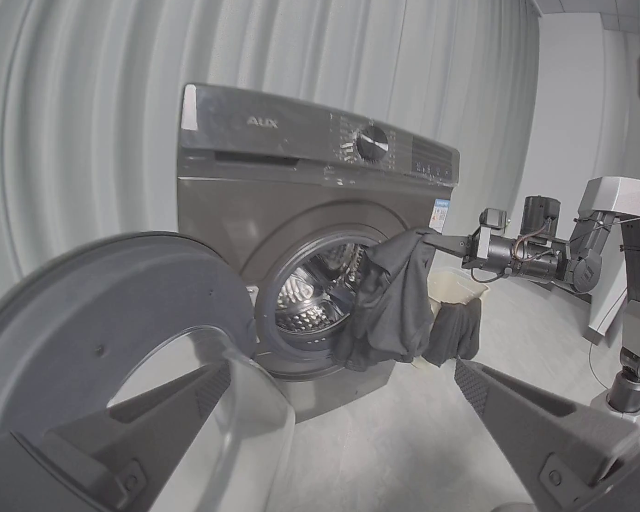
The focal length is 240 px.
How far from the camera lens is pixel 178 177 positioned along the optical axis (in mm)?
284

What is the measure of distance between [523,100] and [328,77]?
2024mm

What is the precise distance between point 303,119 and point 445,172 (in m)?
0.360

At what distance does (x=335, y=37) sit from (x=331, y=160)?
0.806 meters

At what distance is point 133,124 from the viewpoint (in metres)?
0.581

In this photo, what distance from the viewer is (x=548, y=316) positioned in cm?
136.5

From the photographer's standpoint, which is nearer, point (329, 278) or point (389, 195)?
point (389, 195)

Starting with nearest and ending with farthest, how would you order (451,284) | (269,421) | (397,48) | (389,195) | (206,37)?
(269,421)
(389,195)
(206,37)
(397,48)
(451,284)

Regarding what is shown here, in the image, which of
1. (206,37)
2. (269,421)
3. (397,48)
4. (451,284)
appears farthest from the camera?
(451,284)

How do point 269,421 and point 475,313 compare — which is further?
point 475,313

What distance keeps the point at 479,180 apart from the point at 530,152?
3.365ft

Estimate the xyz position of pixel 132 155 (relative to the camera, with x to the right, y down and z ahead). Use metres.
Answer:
(-0.606, -0.311, 0.619)

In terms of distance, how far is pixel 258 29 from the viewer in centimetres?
59.9

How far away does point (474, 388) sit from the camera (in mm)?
74

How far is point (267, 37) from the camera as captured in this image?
63.7 centimetres

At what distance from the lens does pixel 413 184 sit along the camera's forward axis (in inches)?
18.39

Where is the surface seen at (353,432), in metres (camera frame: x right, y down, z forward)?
(0.099, 0.568, 0.664)

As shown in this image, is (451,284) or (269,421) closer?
(269,421)

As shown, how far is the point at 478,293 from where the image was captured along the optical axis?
99.2 cm

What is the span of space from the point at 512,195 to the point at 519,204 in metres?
0.154

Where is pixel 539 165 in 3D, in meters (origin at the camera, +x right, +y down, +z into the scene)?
(2.121, -0.863, 1.678)

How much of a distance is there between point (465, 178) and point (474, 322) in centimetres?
105.9

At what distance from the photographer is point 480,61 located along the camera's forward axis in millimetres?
1053
